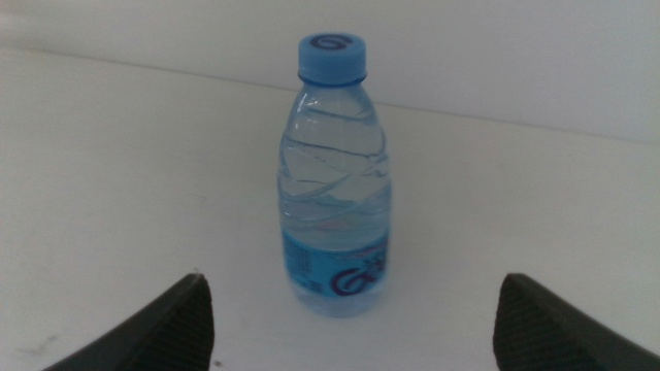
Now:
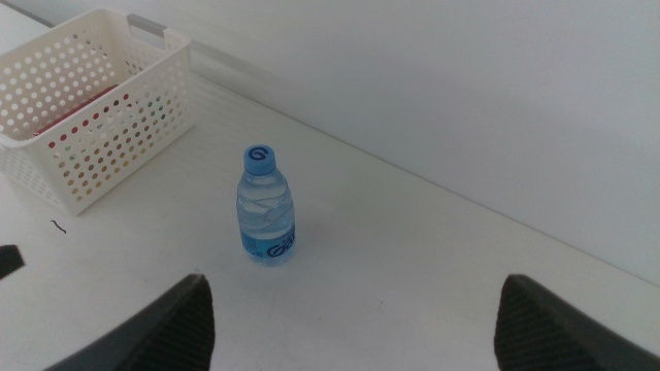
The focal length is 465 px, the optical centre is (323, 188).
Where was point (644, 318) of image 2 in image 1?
[544, 159]
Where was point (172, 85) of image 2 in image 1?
out of view
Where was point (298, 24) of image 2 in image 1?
out of view
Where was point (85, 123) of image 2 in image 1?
out of view
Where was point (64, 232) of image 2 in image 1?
out of view
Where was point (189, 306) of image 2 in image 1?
on the gripper
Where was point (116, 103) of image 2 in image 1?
out of view
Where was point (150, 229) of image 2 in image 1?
out of view
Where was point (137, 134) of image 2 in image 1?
out of view
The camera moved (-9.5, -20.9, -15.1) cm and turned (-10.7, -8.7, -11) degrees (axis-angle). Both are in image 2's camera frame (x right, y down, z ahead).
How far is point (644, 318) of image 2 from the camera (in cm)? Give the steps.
Same point in image 1: (544, 159)
Lens distortion: small
With the camera's turn undone = (544, 159) rotated by (10.7, 8.7, 11) degrees = (655, 119)
Disparity in y = 119 - 318 = -199 px
Pixels from centre = 119 - 188 = -69 px
Depth = (focal length * move down - pixels from centre * move ahead) / disparity = (465 * (-20.9) - (-69) * (-15.1)) / (-199) = (-9718.5 - 1041.9) / (-199) = -10760.4 / (-199) = 54.1 cm
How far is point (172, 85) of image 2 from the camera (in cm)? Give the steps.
Same point in image 1: out of view, so can't triangulate
Estimated depth ~ 64.3 cm
